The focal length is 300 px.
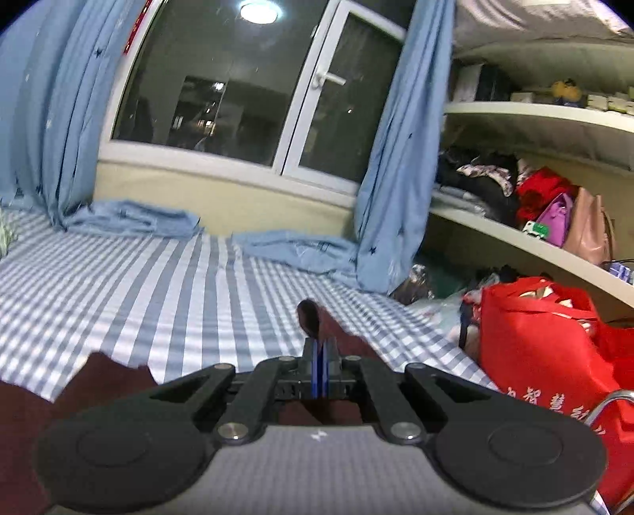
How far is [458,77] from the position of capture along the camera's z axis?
1.139 meters

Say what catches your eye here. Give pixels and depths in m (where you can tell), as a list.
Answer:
- dark window (237, 87)
- maroon garment (313, 314)
- blue-and-white checked bedsheet (159, 277): 0.682 m

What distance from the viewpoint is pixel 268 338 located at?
1.960 ft

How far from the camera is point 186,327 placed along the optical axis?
535 millimetres

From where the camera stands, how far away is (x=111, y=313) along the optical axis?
1.565ft

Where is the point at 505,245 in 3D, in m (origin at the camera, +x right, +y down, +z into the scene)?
(0.819, -0.132, 1.111)

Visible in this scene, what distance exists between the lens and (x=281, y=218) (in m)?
1.239

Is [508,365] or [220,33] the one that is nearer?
[508,365]

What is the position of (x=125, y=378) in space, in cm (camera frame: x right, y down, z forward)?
(-26.5, 14.1, 31.7)

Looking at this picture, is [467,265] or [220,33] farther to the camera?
[467,265]

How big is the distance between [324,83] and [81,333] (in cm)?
131.8

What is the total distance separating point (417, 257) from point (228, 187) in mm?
844

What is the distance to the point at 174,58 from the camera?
90.7 cm

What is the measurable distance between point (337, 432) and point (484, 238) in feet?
4.673

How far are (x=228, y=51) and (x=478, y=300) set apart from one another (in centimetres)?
143.8

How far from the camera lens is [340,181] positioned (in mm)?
1324

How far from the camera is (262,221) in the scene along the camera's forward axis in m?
1.216

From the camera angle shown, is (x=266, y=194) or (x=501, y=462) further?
(x=266, y=194)
